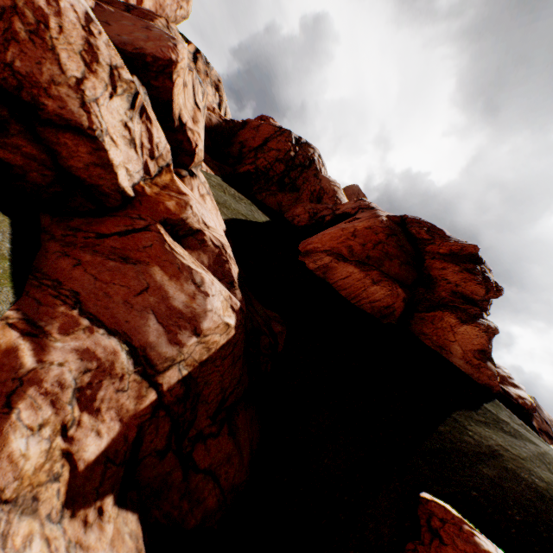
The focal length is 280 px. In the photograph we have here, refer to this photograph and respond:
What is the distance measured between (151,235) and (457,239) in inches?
743

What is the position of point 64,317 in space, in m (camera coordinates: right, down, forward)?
(-4.65, 0.90, 6.06)

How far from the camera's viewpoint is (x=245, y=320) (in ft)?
31.7

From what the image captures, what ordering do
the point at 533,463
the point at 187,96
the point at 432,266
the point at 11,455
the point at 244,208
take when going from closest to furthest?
the point at 11,455 < the point at 533,463 < the point at 187,96 < the point at 432,266 < the point at 244,208

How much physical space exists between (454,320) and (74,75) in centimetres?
1891

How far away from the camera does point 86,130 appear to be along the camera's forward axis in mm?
7586

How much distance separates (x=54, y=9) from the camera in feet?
22.8

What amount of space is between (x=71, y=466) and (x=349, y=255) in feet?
55.2

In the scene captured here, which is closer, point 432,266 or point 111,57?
point 111,57

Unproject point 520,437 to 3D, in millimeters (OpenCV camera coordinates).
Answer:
(9835, 6493, 11141)

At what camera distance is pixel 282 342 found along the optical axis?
40.0 feet

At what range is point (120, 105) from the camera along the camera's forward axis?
8641 millimetres

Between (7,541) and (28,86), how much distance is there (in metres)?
9.08

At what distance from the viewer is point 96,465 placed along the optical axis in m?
5.14

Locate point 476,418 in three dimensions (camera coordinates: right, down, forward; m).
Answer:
(8.33, 5.92, 11.52)

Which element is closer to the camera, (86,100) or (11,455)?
(11,455)

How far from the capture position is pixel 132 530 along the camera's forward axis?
206 inches

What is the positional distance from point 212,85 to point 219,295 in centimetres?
6393

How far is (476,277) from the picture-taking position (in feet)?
55.4

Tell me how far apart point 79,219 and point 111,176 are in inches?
62.9

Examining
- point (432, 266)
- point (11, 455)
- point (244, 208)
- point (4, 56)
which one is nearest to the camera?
point (11, 455)

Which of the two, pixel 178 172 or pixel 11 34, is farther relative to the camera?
pixel 178 172

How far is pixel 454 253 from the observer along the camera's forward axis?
1767 centimetres
